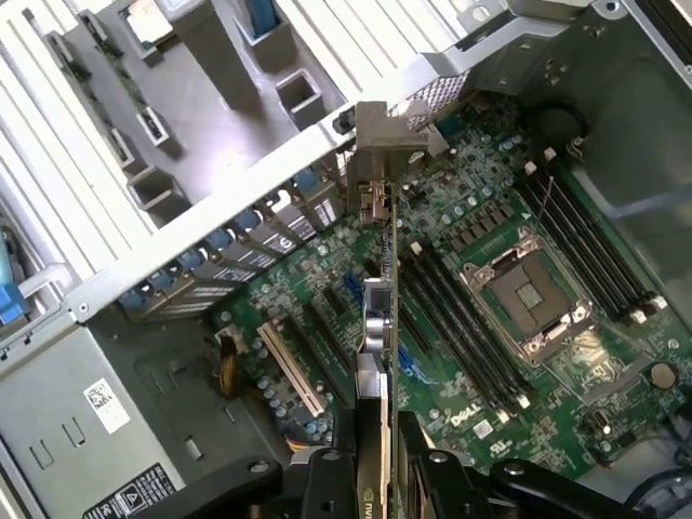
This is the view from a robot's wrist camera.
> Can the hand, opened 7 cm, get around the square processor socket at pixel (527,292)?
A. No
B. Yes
B. Yes
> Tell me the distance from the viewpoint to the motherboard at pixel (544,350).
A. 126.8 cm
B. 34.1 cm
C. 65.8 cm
B. 34.1 cm
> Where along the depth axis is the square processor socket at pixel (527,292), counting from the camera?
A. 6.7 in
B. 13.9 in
B. 13.9 in
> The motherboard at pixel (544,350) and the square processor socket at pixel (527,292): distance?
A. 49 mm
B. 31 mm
A. 49 mm
